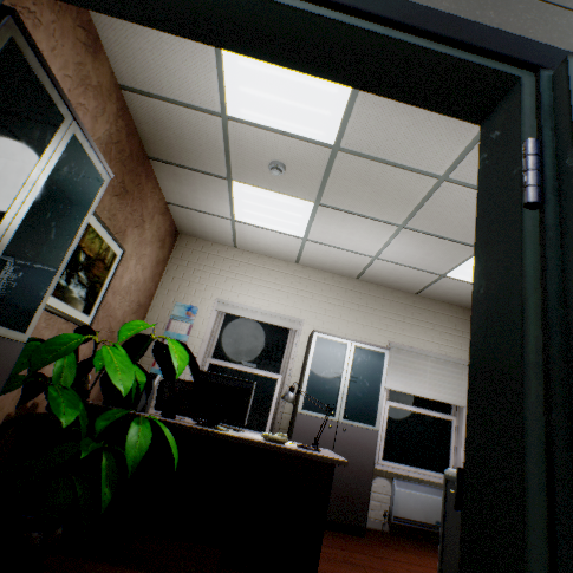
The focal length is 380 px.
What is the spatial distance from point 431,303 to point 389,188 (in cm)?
313

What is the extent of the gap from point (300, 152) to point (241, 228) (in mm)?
2081

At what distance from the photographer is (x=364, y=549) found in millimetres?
4155

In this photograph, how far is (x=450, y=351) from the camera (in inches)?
232

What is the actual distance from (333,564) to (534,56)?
404 cm

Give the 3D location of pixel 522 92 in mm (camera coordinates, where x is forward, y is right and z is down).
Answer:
(920, 631, -518)

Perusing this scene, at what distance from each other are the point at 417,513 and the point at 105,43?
6125 mm

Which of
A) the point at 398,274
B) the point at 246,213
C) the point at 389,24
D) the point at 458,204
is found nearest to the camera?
the point at 389,24

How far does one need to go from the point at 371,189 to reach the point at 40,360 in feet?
9.69

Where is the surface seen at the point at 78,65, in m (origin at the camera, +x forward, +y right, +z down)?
(2.62, -1.43, -1.54)

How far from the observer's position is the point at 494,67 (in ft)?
3.07

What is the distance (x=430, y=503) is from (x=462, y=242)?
3504 millimetres

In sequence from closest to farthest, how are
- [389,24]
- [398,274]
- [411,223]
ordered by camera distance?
[389,24] → [411,223] → [398,274]

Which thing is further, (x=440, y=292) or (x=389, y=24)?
(x=440, y=292)

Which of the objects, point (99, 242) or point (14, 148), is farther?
point (99, 242)

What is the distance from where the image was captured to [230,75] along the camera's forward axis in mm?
2740

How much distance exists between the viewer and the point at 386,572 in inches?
143

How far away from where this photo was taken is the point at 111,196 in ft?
11.9

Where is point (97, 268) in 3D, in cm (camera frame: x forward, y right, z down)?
(377, -179, -19)

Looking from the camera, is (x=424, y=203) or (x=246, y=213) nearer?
(x=424, y=203)

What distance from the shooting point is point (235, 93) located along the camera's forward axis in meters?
2.91

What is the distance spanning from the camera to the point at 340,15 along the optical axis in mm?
935

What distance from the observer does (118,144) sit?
3.46 metres
